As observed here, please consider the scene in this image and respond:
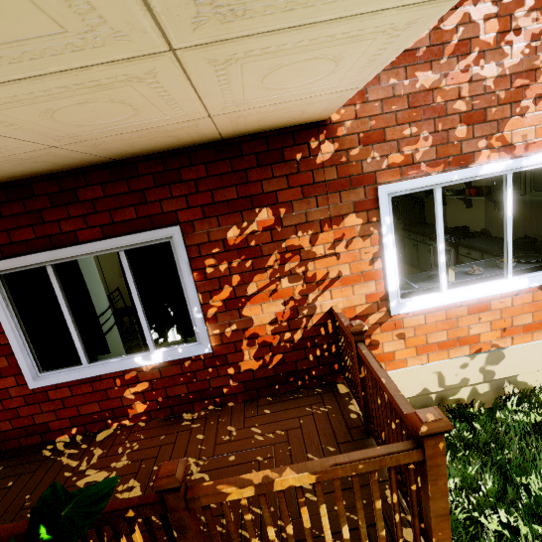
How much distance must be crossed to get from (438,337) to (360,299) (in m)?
1.04

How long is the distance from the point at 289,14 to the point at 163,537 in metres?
3.20

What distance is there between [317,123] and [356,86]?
1.03 meters

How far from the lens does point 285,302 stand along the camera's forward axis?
341 cm

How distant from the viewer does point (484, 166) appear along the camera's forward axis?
315cm

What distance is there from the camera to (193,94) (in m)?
1.51

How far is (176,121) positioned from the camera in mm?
1958

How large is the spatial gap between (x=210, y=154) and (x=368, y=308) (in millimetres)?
2285

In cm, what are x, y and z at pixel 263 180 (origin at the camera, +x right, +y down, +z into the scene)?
(-7, -89, 307)

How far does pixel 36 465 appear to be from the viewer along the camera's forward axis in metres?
3.33

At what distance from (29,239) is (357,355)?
3268 millimetres

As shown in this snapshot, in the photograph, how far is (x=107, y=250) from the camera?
3160 millimetres

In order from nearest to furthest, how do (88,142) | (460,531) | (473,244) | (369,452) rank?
1. (369,452)
2. (88,142)
3. (460,531)
4. (473,244)

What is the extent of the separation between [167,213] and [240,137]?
102cm

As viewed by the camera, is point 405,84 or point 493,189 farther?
point 493,189

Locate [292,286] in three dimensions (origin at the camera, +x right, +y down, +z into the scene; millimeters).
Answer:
(226, 159, 3370)

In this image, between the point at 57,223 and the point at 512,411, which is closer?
the point at 57,223

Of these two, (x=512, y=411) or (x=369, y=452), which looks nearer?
(x=369, y=452)

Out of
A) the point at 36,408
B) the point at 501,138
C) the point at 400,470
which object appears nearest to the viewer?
the point at 400,470

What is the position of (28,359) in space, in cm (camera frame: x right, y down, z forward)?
(-258, 94, 339)

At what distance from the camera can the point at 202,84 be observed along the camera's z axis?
140 centimetres

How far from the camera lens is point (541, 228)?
4176mm

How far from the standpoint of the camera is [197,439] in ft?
10.7
